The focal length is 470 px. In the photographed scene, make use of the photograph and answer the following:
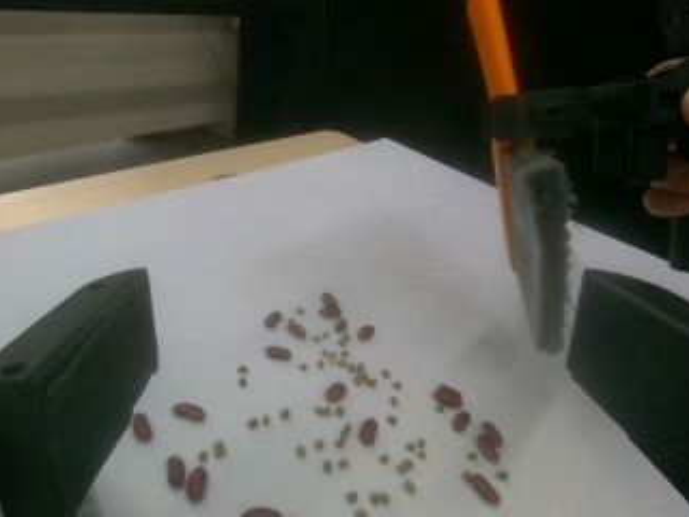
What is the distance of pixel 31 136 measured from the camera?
127.7 cm

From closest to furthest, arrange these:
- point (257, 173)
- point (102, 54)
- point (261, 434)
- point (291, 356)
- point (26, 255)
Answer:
1. point (261, 434)
2. point (291, 356)
3. point (26, 255)
4. point (257, 173)
5. point (102, 54)

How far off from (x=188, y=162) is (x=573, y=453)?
0.470 meters

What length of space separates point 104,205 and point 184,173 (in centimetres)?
10.9

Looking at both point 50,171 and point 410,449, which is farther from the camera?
point 50,171

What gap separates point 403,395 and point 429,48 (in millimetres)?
945

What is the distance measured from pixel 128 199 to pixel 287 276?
205 millimetres

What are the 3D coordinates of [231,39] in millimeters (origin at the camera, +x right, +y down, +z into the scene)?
(-395, -762, 1600)

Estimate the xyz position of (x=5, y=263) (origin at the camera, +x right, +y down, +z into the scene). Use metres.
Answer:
(-0.240, 0.004, 0.313)

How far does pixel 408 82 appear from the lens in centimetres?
111.9

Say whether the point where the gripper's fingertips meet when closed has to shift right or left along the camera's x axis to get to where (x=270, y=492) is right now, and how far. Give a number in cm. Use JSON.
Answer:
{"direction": "left", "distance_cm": 3.8}

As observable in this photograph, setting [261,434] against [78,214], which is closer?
[261,434]

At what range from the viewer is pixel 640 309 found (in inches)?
3.17

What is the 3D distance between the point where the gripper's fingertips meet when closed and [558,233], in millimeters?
166

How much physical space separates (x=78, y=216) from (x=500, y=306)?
353mm

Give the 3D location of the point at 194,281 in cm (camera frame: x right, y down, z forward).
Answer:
(-11.0, 1.6, 33.6)

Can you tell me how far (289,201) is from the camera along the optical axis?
46.4cm

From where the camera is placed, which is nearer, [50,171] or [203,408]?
[203,408]

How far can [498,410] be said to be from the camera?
0.289 metres

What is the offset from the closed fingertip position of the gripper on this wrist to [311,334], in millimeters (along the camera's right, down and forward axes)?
(-25, 43, 198)

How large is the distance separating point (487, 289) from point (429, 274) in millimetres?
49

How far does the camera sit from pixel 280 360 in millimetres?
288

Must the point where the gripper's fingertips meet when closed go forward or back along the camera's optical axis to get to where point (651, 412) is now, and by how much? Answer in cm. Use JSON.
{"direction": "back", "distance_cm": 3.6}

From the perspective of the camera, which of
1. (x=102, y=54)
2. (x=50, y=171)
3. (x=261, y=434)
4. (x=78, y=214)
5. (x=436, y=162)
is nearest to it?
(x=261, y=434)

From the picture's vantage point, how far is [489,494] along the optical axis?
238 mm

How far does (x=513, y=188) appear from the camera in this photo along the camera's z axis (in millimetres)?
253

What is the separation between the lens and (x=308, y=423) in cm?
25.5
